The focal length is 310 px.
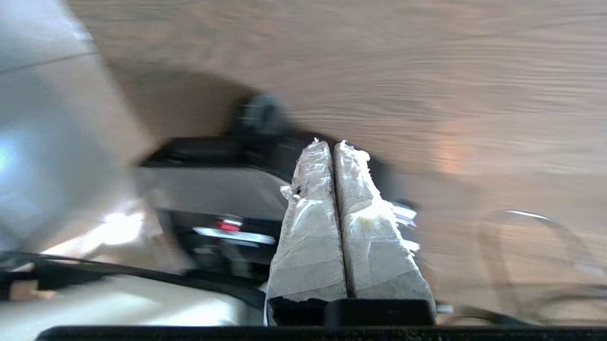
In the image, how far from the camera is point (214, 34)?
0.556 m

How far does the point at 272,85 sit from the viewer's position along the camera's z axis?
58.6 cm

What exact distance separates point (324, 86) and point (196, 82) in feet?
0.925

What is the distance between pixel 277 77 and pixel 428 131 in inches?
11.52

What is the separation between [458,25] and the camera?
0.420m

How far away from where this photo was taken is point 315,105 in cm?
58.5

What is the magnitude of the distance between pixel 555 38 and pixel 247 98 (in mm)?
501

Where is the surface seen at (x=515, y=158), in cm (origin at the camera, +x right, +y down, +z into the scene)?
(36.1, -2.4, 52.2)

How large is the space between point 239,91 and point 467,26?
412mm

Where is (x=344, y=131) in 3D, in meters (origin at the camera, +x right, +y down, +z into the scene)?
(0.076, -0.080, 0.602)

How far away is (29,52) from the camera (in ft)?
2.499

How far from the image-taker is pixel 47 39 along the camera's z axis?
0.709 metres

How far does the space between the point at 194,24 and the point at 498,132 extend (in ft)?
1.848

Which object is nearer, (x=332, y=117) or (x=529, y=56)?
(x=529, y=56)

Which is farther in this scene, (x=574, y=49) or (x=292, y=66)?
(x=292, y=66)

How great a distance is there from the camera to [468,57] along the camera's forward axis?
0.441 m

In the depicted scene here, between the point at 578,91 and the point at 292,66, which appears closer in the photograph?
the point at 578,91

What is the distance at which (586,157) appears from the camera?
477mm

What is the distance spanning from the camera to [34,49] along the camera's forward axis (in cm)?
74.8

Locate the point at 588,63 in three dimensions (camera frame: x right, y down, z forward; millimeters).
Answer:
(370, -143, 397)

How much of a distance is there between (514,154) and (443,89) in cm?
17.3
